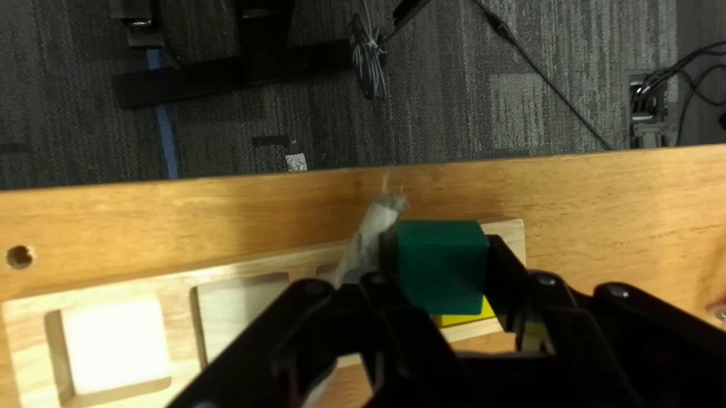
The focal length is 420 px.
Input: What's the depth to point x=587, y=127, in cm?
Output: Close to 125.7cm.
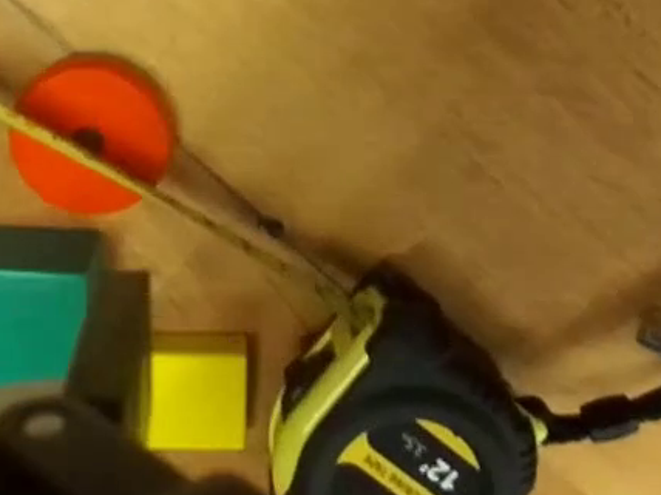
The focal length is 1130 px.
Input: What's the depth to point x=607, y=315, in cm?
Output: Close to 29.4cm.
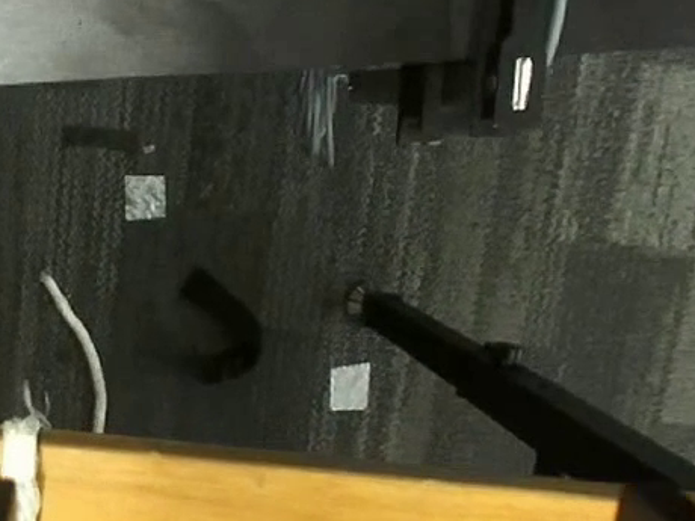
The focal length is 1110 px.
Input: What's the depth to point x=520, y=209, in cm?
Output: Close to 143.2cm.
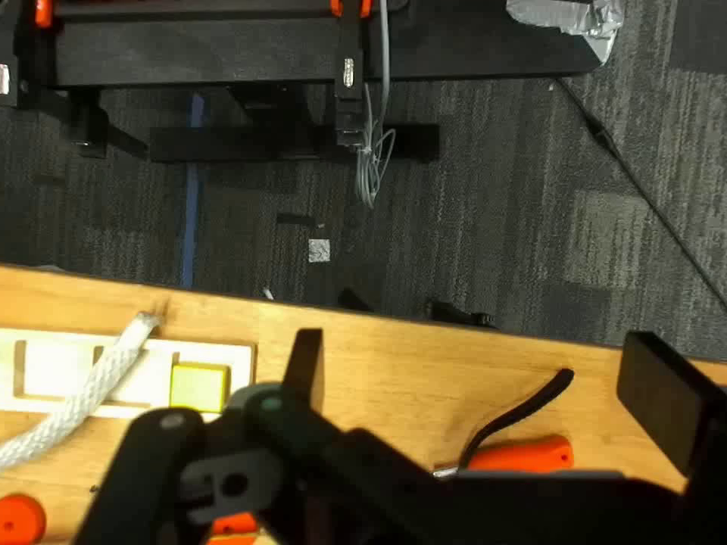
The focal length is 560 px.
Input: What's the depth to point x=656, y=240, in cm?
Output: Close to 126.5cm.
